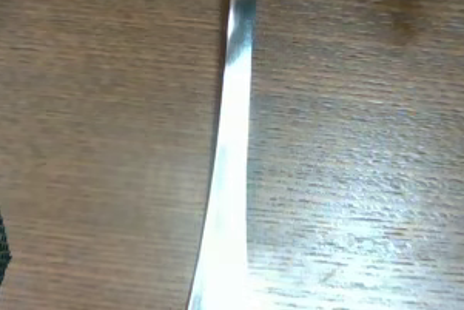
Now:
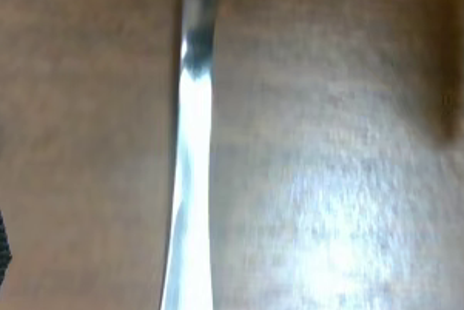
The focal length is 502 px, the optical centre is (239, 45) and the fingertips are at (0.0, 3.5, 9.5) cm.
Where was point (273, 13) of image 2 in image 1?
out of view
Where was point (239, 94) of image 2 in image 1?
[274, 47]
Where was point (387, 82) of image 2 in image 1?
[399, 42]
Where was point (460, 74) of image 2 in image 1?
[461, 36]
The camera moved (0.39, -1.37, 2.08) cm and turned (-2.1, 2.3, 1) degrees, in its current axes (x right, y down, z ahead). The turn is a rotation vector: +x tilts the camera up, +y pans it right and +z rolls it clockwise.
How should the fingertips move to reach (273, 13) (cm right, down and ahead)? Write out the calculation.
Same point in image 1: out of view, so can't triangulate
Depth: about 9.6 cm
Right of the camera = (x - centre x) * depth / focal length = (273 - 239) * 9.6 / 502 = 0.7 cm
Down from the camera = (y - centre y) * depth / focal length = (13 - 45) * 9.6 / 502 = -0.6 cm
From the fingertips = (right, down, depth) - fingertips = (0.7, -0.6, 9.6) - (0.0, 3.5, 9.5) = (0.7, -4.1, 0.1) cm
Is that point where the fingertips would close? no
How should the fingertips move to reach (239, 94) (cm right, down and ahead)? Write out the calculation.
Same point in image 1: (274, 47)
Lens distortion: small
Without the rotation = (274, 47) rotated by (2.1, -2.3, -1) degrees = (254, 28)
Shift in y = 28 - 94 = -66 px
Pixels from centre = 28 - 45 = -17 px
Depth = (focal length * move down - pixels from centre * move ahead) / shift = (502 * (-1.37) - (-17) * 2.08) / (-66) = (-687.74 - (-35.36)) / (-66) = -652.38 / (-66) = 9.9 cm
Right of the camera = (x - centre x) * depth / focal length = (239 - 239) * 9.9 / 502 = 0.0 cm
Down from the camera = (y - centre y) * depth / focal length = (94 - 45) * 9.9 / 502 = 1.0 cm
From the fingertips = (right, down, depth) - fingertips = (0.0, 1.0, 9.9) - (0.0, 3.5, 9.5) = (0.0, -2.5, 0.4) cm
Is that point where the fingertips would close? no
